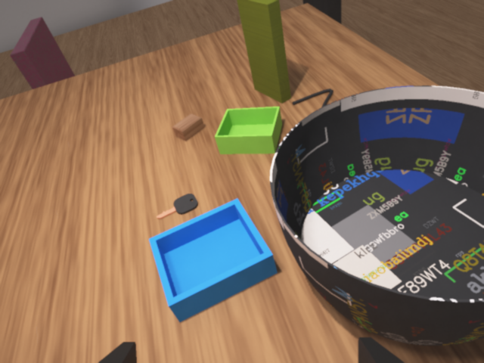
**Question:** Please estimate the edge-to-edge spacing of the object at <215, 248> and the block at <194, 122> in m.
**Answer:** 0.166

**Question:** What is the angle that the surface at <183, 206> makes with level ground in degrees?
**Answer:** 0

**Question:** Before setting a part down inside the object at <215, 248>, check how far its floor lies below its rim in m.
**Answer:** 0.022

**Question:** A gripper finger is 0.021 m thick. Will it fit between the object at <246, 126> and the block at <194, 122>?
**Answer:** yes

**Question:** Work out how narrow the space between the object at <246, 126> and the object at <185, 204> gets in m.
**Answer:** 0.073

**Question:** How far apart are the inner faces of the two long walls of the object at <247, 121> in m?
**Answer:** 0.055

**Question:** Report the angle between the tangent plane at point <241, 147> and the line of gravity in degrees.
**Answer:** 0

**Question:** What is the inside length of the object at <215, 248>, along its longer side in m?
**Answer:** 0.080

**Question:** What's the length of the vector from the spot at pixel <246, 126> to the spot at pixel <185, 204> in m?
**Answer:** 0.146

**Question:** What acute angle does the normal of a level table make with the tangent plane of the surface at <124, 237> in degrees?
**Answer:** 90

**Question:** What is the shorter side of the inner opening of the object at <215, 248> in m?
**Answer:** 0.065

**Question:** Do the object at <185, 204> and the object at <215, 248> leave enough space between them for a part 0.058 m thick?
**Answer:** no

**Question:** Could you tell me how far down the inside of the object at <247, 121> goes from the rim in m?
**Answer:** 0.024

